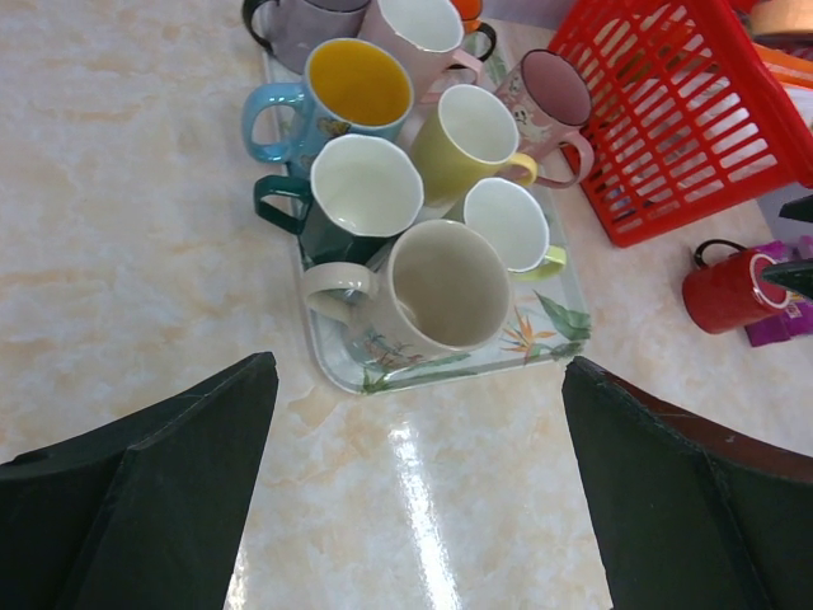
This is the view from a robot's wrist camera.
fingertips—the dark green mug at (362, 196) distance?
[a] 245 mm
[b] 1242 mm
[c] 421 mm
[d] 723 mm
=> [a]
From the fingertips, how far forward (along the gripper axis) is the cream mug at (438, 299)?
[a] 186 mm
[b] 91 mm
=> [a]
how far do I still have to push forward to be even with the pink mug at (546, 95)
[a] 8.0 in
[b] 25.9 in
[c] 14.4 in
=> [c]
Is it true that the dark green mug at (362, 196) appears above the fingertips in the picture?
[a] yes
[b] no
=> [a]
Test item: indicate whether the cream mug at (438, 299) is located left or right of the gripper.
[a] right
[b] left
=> [a]
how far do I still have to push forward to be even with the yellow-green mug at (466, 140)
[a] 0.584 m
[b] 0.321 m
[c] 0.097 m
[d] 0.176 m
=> [b]
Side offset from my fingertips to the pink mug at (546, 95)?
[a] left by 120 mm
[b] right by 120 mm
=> [b]
